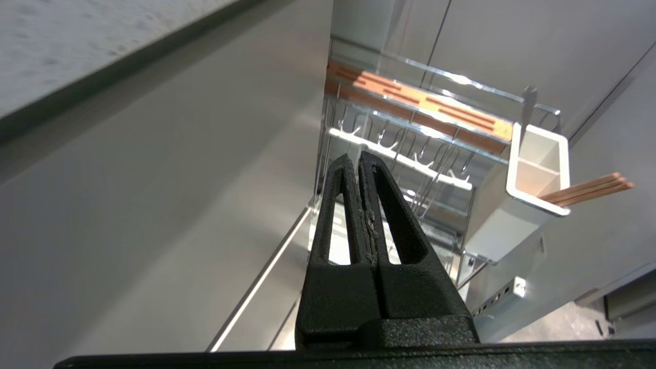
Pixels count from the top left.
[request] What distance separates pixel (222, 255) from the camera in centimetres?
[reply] 32.6
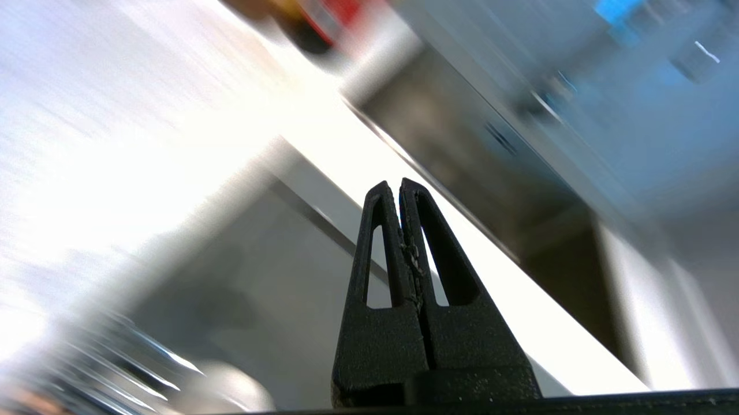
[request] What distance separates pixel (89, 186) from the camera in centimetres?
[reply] 16.7
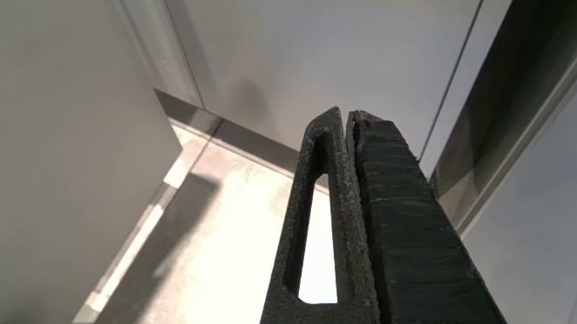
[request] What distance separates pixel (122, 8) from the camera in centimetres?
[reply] 66.8
